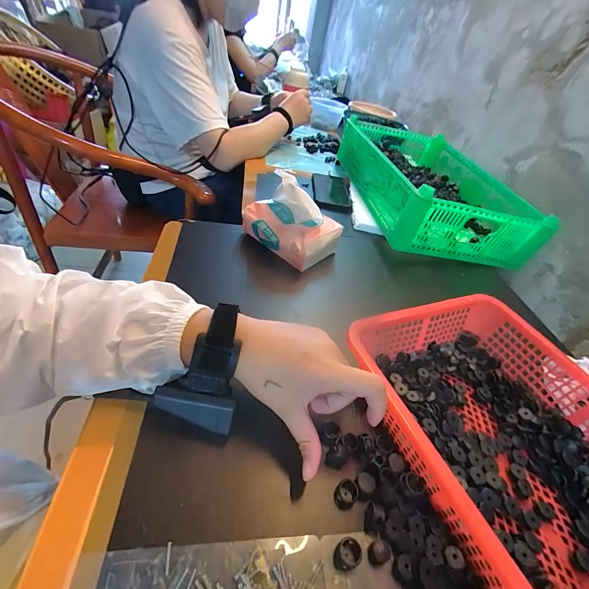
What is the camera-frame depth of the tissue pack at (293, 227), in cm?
48.8
